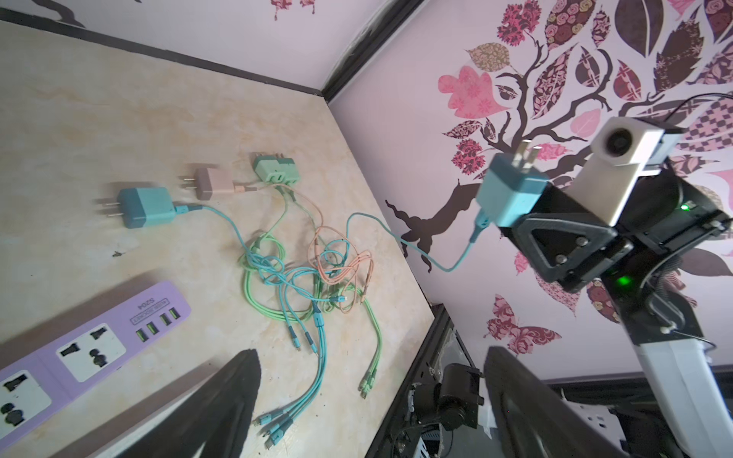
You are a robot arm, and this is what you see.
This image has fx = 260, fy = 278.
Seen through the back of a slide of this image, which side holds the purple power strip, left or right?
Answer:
right
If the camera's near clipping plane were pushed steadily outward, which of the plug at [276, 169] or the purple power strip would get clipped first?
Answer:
the purple power strip
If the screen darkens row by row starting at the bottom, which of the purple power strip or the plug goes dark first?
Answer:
the purple power strip
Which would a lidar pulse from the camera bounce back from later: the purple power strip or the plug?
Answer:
the plug
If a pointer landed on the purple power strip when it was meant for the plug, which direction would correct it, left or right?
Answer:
right
